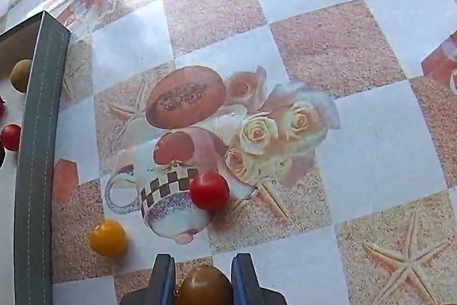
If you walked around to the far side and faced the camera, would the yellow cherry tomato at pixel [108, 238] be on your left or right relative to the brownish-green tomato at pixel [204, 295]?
Right.
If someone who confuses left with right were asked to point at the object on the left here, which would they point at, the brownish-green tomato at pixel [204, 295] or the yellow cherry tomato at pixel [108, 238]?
The brownish-green tomato.
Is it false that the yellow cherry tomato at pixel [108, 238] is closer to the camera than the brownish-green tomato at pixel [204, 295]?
Yes.
